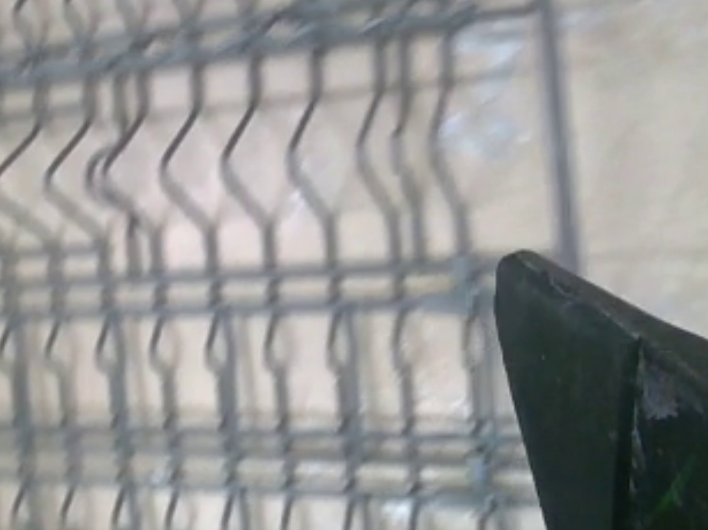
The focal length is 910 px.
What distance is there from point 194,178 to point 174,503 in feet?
0.518

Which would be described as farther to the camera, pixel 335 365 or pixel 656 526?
pixel 335 365

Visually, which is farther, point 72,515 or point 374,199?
point 72,515

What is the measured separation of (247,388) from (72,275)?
0.105m

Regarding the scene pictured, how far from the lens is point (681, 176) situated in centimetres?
36.8

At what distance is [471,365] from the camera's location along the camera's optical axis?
0.396m

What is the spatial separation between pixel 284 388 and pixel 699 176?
196 millimetres

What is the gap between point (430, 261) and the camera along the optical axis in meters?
0.396

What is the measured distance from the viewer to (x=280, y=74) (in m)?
0.403

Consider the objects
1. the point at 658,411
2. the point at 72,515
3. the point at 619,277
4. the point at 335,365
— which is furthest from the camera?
the point at 72,515

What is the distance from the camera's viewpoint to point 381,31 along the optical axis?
15.24 inches

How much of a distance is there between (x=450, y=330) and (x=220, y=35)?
0.549 ft

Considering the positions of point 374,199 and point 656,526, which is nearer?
point 656,526

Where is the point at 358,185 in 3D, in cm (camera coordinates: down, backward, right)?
(-3.5, -40.1, 0.1)

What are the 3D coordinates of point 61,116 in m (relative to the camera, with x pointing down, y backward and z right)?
(-0.073, -0.433, -0.145)

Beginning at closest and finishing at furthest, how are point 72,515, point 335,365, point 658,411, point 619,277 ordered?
1. point 658,411
2. point 619,277
3. point 335,365
4. point 72,515

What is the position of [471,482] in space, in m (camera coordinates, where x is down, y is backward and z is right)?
(0.091, -0.403, 0.048)

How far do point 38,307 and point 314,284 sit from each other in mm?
149

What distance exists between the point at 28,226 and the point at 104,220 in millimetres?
45

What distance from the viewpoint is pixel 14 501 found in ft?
1.534

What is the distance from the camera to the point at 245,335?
0.423 meters

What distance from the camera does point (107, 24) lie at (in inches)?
16.53

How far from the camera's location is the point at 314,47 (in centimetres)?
39.5
